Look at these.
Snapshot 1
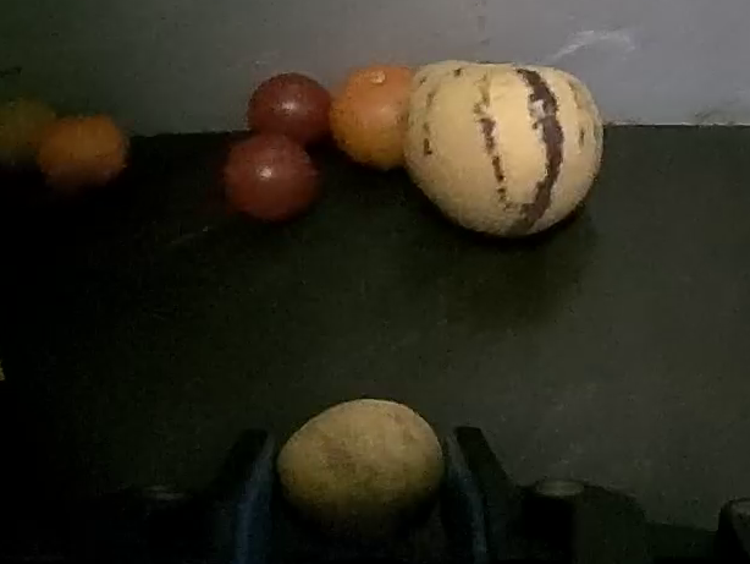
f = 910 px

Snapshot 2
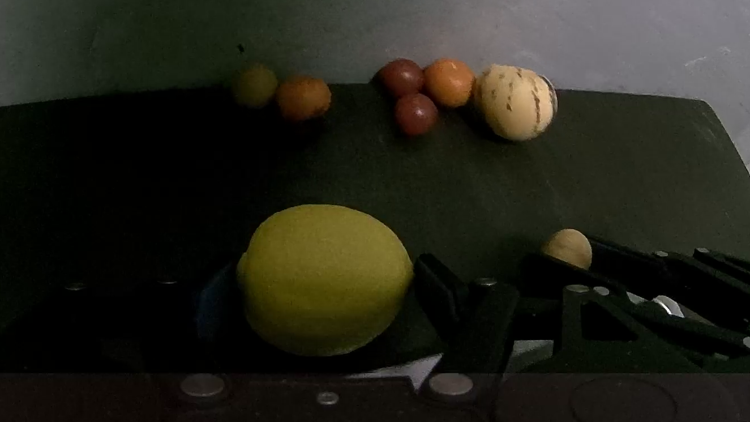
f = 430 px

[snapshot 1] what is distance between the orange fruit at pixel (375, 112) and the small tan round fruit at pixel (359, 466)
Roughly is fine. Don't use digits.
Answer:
thirteen centimetres
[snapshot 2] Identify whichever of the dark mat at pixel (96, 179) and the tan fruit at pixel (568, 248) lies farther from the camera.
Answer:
the dark mat
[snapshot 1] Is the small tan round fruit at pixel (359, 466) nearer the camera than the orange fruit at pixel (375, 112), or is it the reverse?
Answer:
the small tan round fruit
